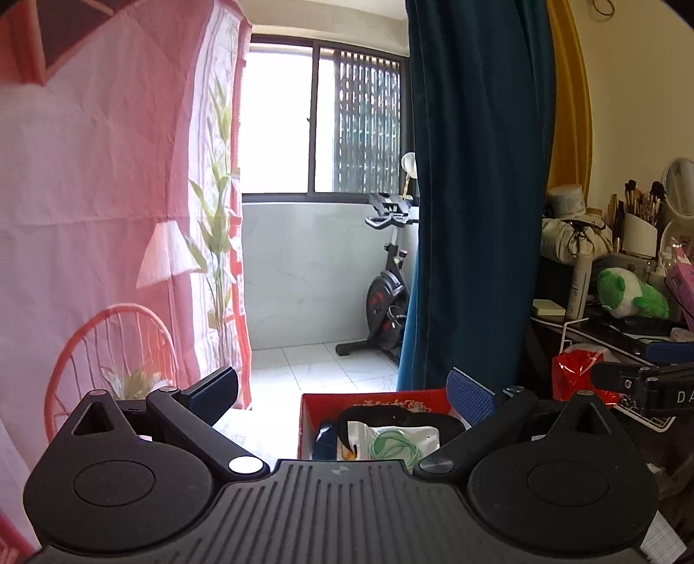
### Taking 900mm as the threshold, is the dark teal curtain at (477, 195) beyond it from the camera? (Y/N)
N

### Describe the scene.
A black two-jawed gripper is in the foreground of a home interior, with a red box of assorted items just beyond it. Behind it, curtains open onto a bright tiled area with an exercise bike and a sliding window. On the right is a cluttered surface with makeup brushes, a round mirror and a green and white plush toy.

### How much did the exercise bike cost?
I can't tell from the photo what the exercise bike cost.

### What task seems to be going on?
The gripper seems to be held open in front of a red box of items, perhaps to pick something up or put something in, but the exact task isn't clear.

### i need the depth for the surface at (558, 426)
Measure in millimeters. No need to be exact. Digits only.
65

